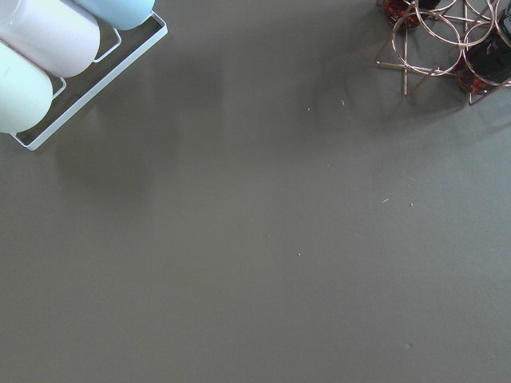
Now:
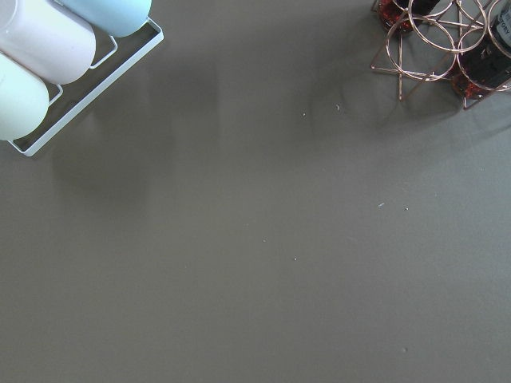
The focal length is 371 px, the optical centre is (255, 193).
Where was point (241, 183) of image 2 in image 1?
[245, 178]
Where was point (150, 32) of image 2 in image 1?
[154, 26]
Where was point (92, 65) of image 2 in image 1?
[96, 59]
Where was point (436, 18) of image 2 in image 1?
[442, 13]
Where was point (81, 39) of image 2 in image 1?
[85, 32]
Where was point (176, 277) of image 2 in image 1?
[179, 272]
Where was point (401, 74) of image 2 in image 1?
[406, 69]
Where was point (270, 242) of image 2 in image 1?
[274, 238]
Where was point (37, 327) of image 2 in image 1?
[40, 322]
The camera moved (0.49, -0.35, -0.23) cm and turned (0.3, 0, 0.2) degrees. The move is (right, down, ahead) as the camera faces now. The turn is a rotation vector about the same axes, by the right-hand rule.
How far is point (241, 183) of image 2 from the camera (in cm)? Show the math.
Match in image 1: (245, 178)
Lens distortion: small
Corrected for the turn = (245, 178) rotated by (-0.3, 0, -0.2) degrees = (245, 180)
Parallax in x = 245 − 241 = 4 px, too small to triangulate
Depth by eye ≈ 45.4 cm
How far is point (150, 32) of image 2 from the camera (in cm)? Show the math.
Match in image 1: (154, 26)
Lens distortion: small
Corrected for the turn = (154, 26) rotated by (-0.3, 0, -0.2) degrees = (154, 29)
Parallax in x = 154 − 150 = 4 px, too small to triangulate
Depth by eye ≈ 48.5 cm
